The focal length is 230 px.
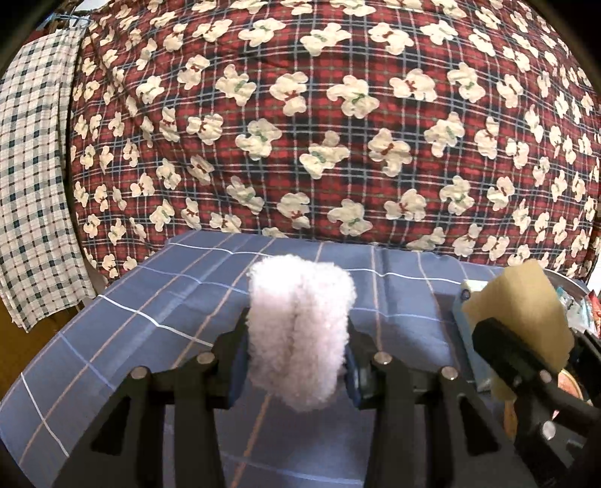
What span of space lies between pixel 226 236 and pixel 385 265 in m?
0.298

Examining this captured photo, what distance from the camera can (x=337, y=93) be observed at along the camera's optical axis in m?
0.274

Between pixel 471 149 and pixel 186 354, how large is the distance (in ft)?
1.607

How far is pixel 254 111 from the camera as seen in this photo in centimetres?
31.1

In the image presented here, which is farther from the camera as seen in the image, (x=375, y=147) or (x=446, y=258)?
(x=446, y=258)

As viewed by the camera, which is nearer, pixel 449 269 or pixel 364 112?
pixel 364 112

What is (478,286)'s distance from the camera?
0.202m

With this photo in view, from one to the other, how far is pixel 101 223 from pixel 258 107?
0.565m

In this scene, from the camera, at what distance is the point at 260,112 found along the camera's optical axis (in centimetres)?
31.0

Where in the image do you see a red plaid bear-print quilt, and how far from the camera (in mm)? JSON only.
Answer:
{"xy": [338, 131], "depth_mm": 305}

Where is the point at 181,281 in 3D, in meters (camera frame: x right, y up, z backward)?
(-0.155, -0.034, -0.289)

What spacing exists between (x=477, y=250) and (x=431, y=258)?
0.127 meters

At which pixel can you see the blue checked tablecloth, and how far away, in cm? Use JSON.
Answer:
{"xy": [169, 300], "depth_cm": 25.2}

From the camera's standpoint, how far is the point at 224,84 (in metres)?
0.293

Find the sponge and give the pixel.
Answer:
[526, 322]

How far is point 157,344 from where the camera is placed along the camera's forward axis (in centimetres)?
19.1

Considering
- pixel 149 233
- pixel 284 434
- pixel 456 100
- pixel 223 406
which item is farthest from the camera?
pixel 149 233

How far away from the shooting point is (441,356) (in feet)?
0.599

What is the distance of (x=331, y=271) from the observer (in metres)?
0.116

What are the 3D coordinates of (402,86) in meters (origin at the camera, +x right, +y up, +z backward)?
(0.163, 0.257, -0.246)

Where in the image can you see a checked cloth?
(29,187)
